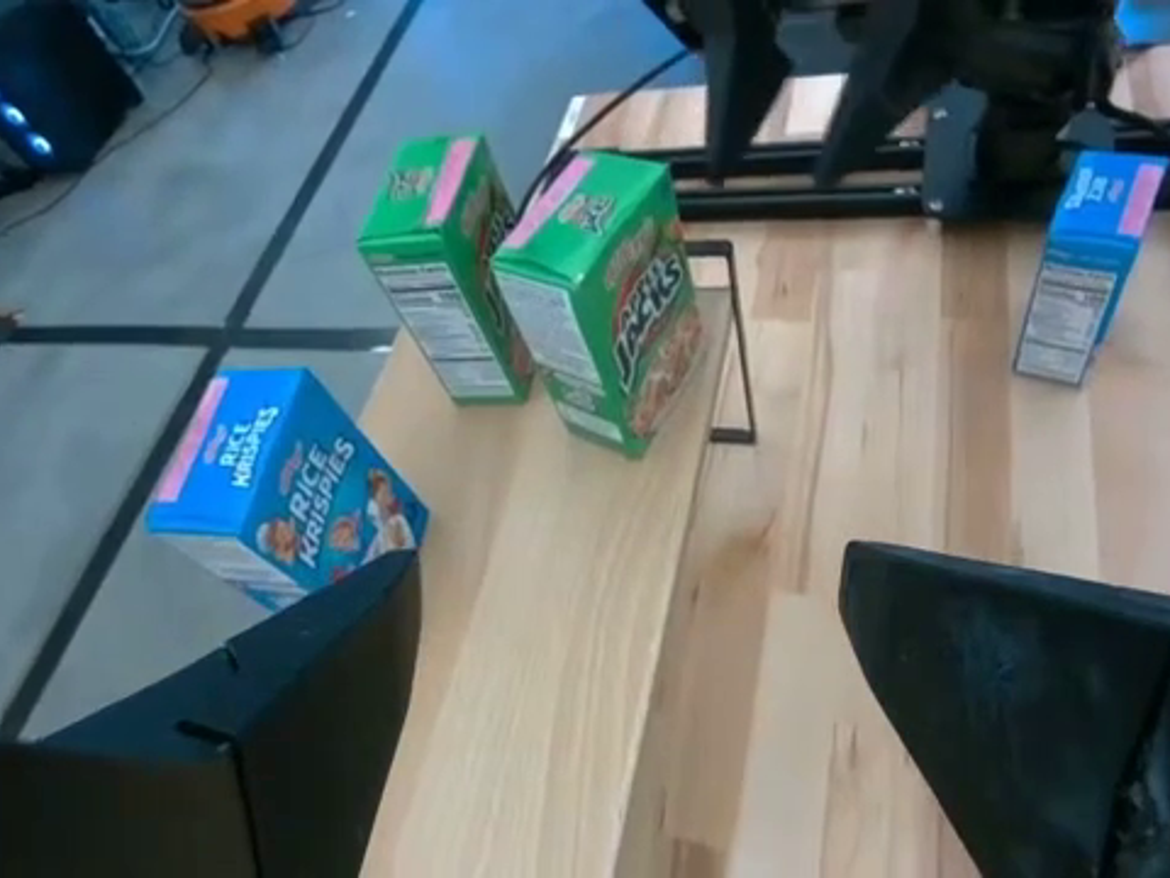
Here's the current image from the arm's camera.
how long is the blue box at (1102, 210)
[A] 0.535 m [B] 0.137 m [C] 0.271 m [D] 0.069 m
B
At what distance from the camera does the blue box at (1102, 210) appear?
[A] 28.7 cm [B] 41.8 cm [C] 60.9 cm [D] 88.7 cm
B
